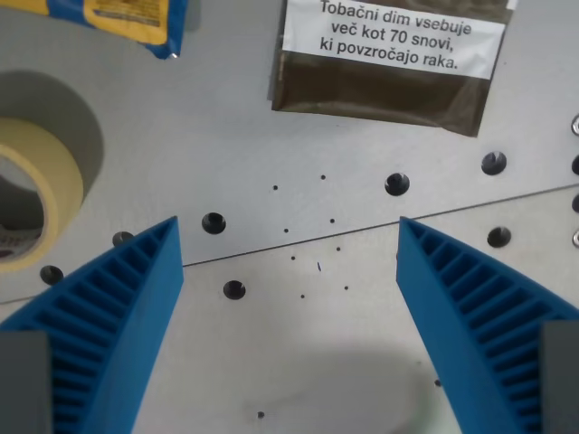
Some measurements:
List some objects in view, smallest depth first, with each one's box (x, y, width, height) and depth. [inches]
1. beige masking tape roll: [0, 118, 83, 155], 14.2 in
2. brown tobacco pouch: [272, 0, 245, 137], 14.2 in

